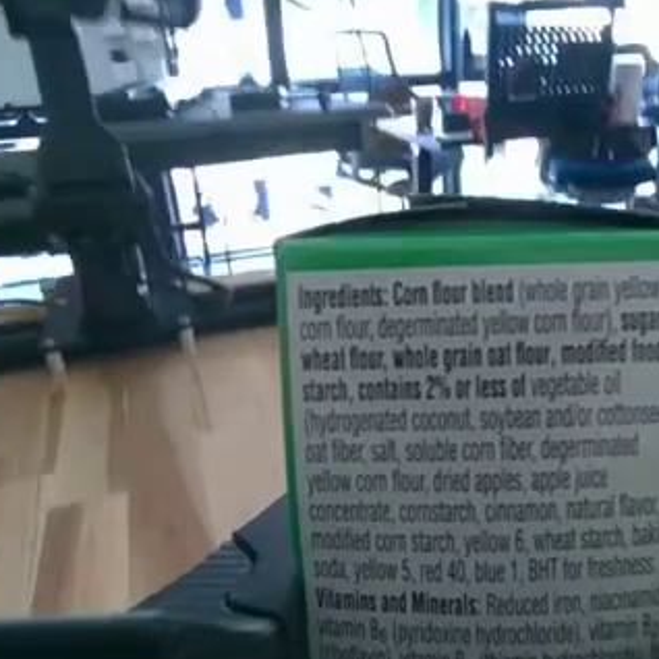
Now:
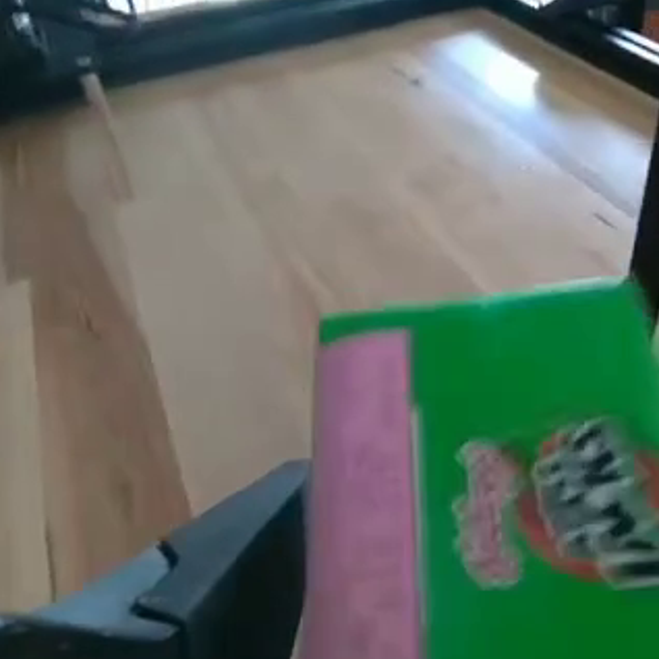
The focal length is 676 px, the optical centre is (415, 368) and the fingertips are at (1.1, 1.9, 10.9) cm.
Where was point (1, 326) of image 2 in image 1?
[103, 526]
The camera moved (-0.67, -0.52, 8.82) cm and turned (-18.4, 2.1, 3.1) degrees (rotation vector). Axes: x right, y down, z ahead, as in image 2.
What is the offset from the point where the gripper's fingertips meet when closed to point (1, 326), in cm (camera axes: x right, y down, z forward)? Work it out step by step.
In image 1: (103, 526)
Lens distortion: small
Without the rotation = (103, 526) rotated by (18.4, -2.1, -3.1) degrees = (84, 324)
Shift in x = 84 - 1 = 83 px
Pixels from centre = 84 - 415 = -331 px
Depth = (focal length * move right - pixels from centre * move ahead) / shift = (676 * (-0.67) - (-331) * 8.82) / 83 = (-452.92 - (-2919.42)) / 83 = 2466.5 / 83 = 29.7 cm
Right of the camera ≈ -18.4 cm
Down from the camera ≈ -1.9 cm
Offset = (right, down, depth) - fingertips = (-18.4, -1.9, 29.7) - (1.1, 1.9, 10.9) = (-19.5, -3.8, 18.8) cm
Between the fingers? no
